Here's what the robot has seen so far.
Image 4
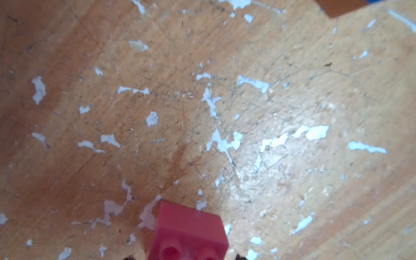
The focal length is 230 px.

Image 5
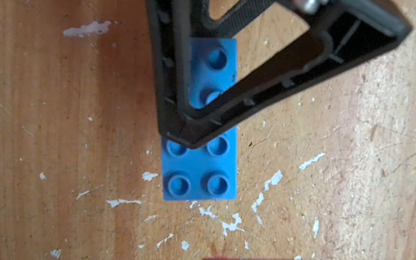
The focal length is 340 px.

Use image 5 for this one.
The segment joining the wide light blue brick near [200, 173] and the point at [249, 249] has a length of 10.2 cm.
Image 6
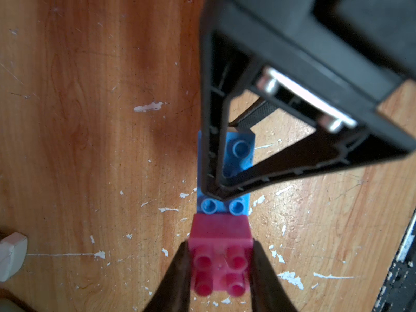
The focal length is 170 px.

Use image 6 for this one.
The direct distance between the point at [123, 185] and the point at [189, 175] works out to 7.2 cm.
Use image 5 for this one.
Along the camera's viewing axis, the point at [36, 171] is 23.1 cm out.
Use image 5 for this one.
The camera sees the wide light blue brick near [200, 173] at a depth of 15.9 cm.
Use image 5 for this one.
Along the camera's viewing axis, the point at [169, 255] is 23.9 cm out.
